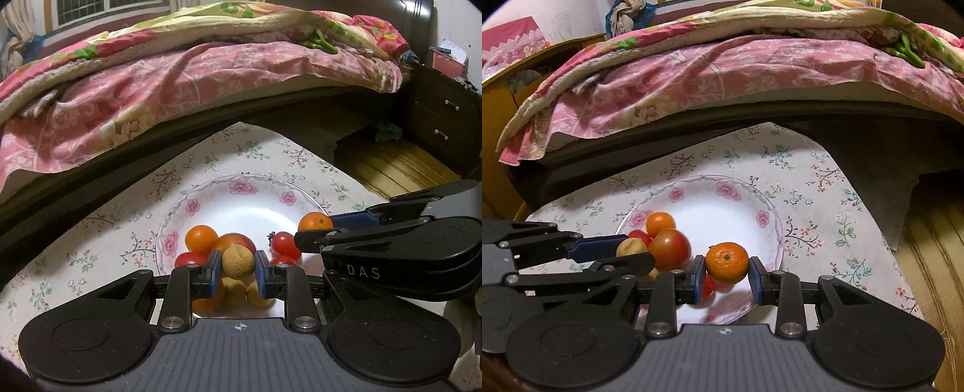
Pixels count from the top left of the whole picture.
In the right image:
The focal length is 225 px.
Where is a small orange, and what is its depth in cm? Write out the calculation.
Pixel: (727, 263)
Edges: (727, 242), (727, 285)
Size in the image = 285 - 242 = 43 px
Real size ≈ 2.8 cm
Distance from the camera = focal length · real size / size in the image = 225 · 2.8 / 43 = 14.7 cm
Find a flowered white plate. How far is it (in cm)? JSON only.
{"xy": [723, 193], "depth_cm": 26.8}
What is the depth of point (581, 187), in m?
0.368
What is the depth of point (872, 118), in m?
0.321
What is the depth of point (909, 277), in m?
0.428
